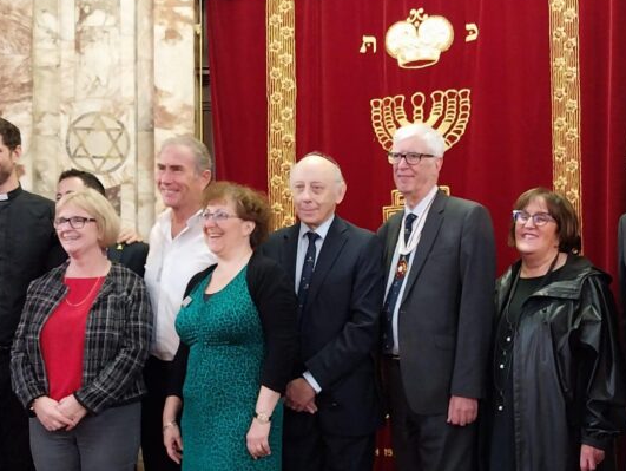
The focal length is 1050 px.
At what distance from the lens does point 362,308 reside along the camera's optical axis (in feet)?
11.5

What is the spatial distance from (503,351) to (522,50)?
2.36m

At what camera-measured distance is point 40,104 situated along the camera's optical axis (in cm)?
587

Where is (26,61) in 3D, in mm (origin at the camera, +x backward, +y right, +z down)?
(-5741, -1523, -917)

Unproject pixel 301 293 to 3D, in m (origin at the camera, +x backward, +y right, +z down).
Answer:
(-3.62, -0.04, 0.20)

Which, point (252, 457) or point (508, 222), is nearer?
point (252, 457)

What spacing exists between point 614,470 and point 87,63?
379 cm

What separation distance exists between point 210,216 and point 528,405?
1.21m

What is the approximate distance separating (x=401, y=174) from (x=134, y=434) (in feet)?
4.21

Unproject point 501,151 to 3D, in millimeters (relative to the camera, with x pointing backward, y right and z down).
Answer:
(-5394, 970, -429)

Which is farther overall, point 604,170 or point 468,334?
point 604,170

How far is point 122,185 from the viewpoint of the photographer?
5886 mm

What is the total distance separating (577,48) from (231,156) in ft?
6.42

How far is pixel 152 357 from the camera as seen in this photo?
12.6ft

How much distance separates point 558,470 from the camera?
131 inches

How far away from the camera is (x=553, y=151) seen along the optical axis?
527 cm

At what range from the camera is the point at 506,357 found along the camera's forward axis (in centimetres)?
347

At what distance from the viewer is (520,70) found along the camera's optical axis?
538cm

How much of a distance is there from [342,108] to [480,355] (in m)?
2.60

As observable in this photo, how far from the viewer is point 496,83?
5.44 m
